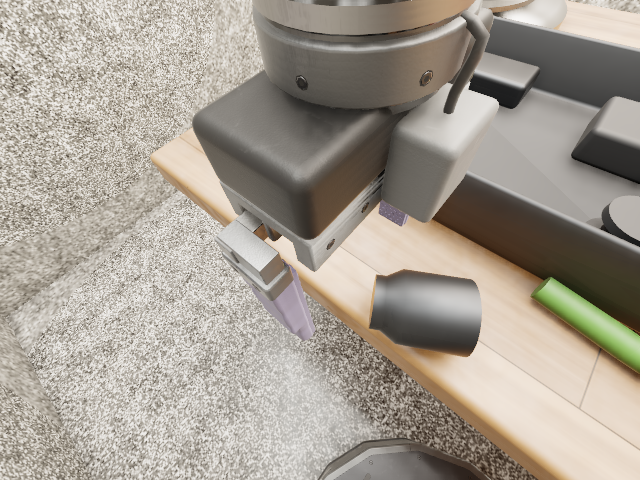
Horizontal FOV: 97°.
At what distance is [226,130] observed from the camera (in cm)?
7.8

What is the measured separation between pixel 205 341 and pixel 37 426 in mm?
513

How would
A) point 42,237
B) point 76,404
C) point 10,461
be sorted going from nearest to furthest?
point 10,461 < point 76,404 < point 42,237

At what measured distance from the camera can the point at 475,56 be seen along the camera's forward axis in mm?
72

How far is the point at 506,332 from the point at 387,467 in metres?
0.560

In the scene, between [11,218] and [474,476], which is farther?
[11,218]

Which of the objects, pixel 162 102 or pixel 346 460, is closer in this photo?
pixel 346 460

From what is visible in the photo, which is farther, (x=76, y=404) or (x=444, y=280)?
(x=76, y=404)

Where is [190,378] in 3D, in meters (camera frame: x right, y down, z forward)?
(-0.457, 0.489, 1.009)

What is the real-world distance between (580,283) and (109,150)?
1.453 m

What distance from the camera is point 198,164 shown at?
0.444 m

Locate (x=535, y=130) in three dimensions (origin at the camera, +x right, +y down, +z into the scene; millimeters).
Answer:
(320, -162, 424)

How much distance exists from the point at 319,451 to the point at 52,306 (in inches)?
47.79

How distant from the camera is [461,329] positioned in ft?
0.754

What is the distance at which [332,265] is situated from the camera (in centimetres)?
33.7

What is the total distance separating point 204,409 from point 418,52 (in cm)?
115.3

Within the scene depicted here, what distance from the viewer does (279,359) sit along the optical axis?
1023mm

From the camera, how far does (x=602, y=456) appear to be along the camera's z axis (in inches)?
9.10

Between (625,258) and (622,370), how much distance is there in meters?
0.111

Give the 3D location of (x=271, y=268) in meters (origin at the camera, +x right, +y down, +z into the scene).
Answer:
(-0.017, 0.010, 0.101)

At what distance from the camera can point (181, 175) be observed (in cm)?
43.4

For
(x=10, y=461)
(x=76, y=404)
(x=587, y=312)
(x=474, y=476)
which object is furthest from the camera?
(x=76, y=404)

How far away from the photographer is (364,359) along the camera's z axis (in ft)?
3.296
